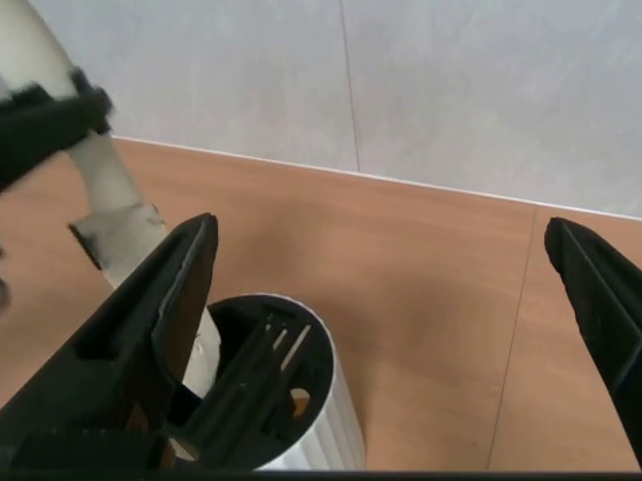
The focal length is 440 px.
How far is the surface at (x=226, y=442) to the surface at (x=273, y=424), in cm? 3 centimeters
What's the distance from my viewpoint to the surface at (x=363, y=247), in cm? 68 centimeters
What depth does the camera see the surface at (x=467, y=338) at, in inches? 21 inches
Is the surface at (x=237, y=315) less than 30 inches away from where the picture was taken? yes
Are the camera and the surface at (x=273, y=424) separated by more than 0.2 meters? yes
